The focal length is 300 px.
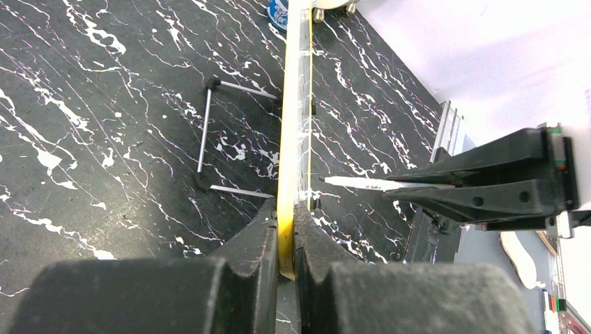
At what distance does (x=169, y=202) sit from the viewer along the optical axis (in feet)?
1.08

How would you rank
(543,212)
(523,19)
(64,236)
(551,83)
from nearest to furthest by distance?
(543,212)
(64,236)
(523,19)
(551,83)

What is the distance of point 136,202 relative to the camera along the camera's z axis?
0.31m

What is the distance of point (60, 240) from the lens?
265mm

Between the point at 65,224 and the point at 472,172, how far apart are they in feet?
1.18

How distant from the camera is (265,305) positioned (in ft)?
0.24

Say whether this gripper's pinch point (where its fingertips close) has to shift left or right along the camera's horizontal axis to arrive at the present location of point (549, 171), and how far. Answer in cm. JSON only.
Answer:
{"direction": "right", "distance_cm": 17.7}

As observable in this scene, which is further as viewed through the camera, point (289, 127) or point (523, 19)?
point (523, 19)

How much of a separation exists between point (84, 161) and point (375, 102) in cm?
51.0

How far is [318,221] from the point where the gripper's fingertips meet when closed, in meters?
0.29

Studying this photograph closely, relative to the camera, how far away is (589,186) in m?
0.18

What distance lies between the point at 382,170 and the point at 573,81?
1.613 feet

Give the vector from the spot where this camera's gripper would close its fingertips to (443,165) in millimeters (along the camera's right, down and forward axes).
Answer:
(133, -21, 105)

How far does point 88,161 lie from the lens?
0.30m

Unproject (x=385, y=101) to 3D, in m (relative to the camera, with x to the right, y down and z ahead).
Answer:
(0.203, -0.145, 0.637)

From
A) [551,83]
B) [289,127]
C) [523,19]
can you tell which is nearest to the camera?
[289,127]

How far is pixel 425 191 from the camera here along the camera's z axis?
0.26 meters

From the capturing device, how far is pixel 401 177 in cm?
27.6

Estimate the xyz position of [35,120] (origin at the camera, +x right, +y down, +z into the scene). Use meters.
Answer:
(-0.245, -0.048, 0.286)

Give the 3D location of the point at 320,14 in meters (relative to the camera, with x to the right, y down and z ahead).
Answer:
(0.059, -0.301, 0.577)

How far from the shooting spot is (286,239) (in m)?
0.12

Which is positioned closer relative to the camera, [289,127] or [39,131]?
[289,127]

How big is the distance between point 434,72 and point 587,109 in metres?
0.63

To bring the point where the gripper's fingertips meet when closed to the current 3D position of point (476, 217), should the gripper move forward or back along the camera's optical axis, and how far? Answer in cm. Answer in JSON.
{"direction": "forward", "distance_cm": 10.0}

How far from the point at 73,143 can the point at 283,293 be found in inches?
11.07

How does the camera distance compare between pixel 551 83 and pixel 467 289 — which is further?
pixel 551 83

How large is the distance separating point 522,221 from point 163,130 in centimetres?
36.0
